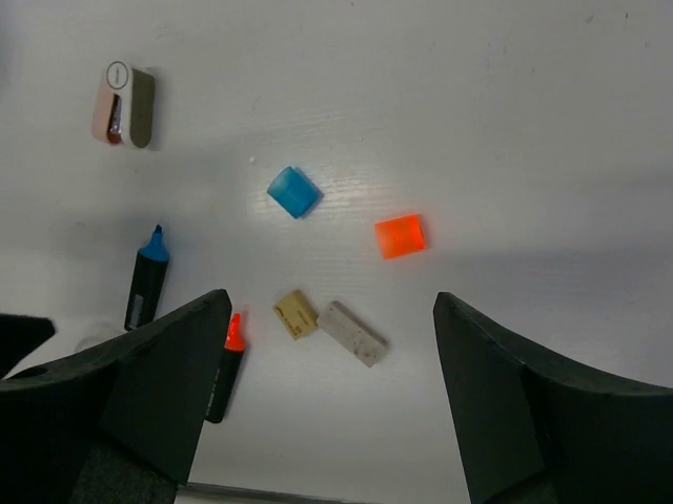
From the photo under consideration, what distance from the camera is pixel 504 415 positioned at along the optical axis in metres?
0.083

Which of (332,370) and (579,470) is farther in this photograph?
(332,370)

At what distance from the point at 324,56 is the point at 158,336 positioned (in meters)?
0.256

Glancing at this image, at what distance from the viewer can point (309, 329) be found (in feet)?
1.021

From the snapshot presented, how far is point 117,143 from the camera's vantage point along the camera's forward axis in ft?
1.106

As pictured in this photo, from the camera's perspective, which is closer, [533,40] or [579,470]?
[579,470]

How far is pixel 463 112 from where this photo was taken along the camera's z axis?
27.8 centimetres

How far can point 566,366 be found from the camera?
0.268 feet

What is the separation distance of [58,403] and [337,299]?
0.255 meters

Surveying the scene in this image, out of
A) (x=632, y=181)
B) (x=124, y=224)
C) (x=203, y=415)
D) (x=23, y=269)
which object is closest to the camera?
(x=203, y=415)

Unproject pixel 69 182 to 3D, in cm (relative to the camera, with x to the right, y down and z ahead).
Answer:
(-24.5, -6.0, 36.3)

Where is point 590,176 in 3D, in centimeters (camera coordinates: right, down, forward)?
(15.8, -4.7, 26.4)

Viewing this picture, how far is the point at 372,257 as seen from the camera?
0.998 feet

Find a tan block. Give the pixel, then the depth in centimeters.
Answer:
(296, 313), 31.2 centimeters

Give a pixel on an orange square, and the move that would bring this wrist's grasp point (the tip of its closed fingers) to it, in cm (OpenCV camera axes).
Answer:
(400,236), offset (4.4, -2.8, 14.0)

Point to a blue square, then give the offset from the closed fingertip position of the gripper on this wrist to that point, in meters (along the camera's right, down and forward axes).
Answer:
(296,191), offset (-0.031, -0.061, 0.153)

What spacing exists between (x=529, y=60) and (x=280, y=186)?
188 millimetres

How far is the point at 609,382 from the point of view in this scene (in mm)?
70

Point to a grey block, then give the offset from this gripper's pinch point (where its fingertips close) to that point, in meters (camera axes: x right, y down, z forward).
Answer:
(352, 334), offset (0.011, 0.044, 0.156)

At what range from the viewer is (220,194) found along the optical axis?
12.93 inches

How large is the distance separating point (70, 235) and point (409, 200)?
0.998 feet
